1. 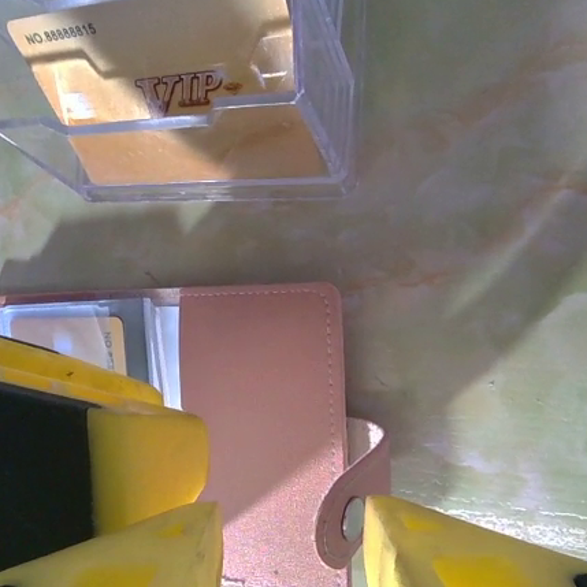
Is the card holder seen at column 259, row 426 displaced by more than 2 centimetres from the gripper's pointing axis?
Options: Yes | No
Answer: Yes
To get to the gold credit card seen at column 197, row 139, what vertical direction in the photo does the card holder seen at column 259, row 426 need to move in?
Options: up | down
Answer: up
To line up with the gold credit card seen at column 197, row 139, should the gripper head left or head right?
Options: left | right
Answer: left
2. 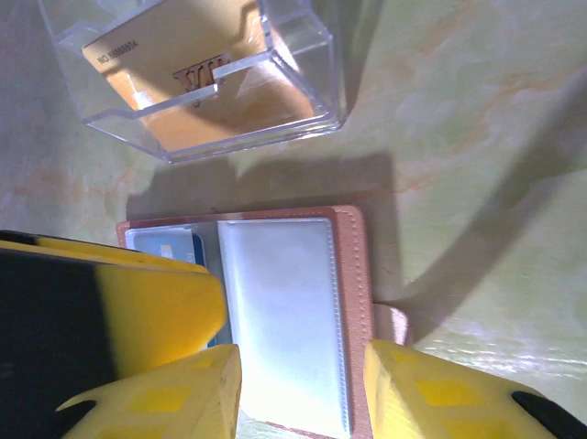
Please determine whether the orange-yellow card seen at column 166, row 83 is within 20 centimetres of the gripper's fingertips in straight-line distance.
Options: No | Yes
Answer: Yes
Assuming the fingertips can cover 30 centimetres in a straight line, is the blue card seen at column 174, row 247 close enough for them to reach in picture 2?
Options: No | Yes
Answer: Yes
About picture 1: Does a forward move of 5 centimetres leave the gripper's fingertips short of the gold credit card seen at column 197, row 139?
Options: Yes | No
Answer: Yes
